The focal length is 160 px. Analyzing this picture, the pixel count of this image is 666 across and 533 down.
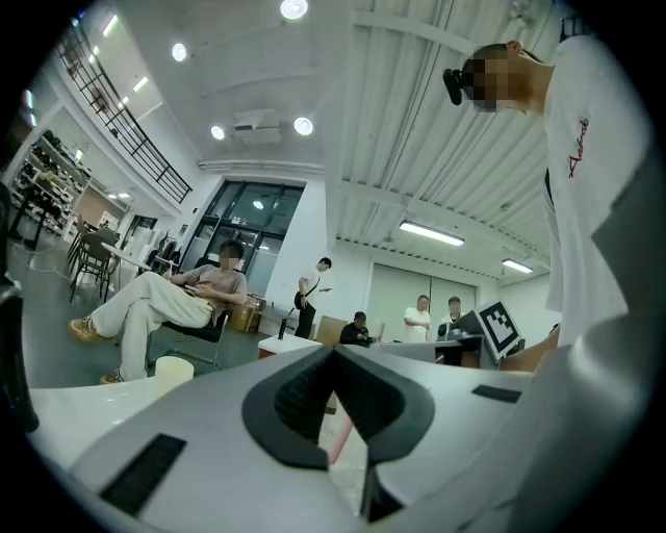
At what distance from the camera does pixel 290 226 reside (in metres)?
4.068

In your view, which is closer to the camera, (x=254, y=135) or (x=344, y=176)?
(x=344, y=176)

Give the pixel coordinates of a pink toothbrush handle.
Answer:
(341, 438)

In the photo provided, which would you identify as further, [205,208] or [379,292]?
[205,208]

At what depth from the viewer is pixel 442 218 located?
2044 mm

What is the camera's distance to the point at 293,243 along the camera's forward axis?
3.906 meters

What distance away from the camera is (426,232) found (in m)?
2.167

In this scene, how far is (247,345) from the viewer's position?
6.687 ft

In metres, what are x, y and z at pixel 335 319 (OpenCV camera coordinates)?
(0.086, 1.268, 3.388)

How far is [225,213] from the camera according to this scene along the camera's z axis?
455.3 cm

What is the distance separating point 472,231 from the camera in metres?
2.074

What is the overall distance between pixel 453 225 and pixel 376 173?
4.748ft

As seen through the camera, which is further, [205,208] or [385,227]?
[205,208]

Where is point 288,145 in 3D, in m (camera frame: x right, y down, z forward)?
(-1.328, -3.636, 4.093)

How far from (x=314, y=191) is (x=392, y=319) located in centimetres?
414.2

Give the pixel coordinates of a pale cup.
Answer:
(172, 371)

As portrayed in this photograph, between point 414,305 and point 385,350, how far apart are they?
13.663ft

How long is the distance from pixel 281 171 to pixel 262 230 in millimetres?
2125

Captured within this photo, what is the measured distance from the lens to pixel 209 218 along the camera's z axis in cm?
444.4
